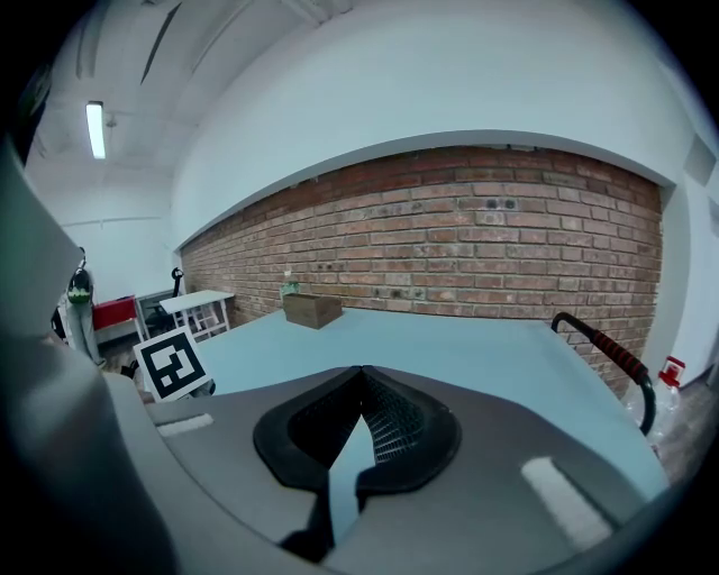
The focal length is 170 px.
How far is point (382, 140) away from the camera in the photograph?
48.7 cm

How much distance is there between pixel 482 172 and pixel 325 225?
715 mm

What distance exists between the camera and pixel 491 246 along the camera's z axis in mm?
523

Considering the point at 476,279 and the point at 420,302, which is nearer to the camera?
the point at 476,279

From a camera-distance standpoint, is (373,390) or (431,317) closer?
(373,390)

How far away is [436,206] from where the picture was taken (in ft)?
1.901

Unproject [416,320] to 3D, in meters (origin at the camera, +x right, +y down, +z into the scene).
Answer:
(0.213, 0.135, 0.628)

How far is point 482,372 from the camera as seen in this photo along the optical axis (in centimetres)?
31.2

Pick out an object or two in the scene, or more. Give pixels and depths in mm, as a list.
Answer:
- small wooden box (312, 310): 590 mm

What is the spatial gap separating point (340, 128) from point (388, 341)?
818 millimetres

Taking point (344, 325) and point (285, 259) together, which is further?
point (285, 259)

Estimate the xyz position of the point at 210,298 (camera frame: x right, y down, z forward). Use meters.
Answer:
(-1.371, 0.116, 1.250)

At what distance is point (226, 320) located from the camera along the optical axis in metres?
1.280

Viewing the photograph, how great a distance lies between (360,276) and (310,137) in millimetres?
678

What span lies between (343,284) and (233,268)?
1153mm

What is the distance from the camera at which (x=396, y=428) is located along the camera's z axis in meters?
0.071

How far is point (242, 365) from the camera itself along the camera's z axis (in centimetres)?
38.3

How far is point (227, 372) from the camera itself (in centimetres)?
34.9
